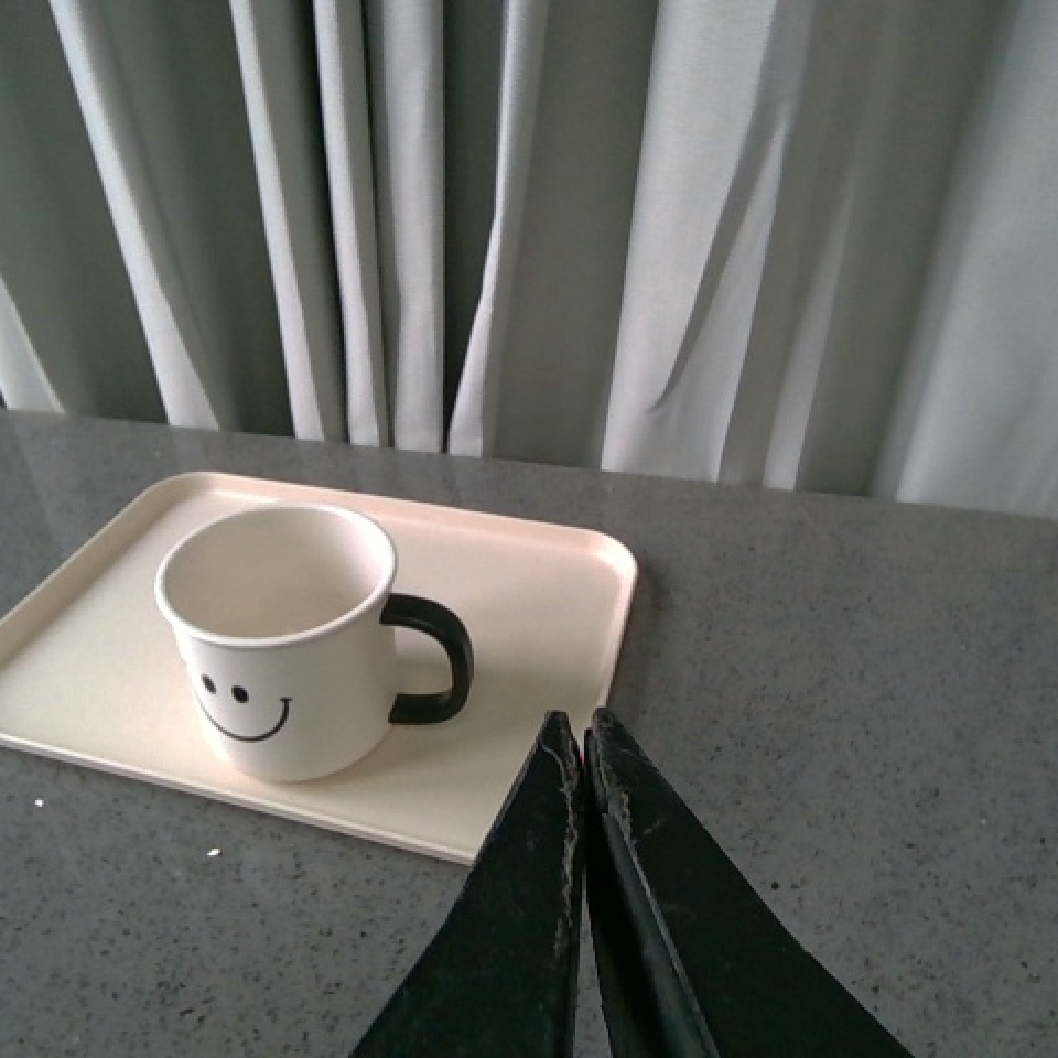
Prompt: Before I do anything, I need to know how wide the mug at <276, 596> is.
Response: Around 90mm

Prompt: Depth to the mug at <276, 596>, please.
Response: Around 404mm

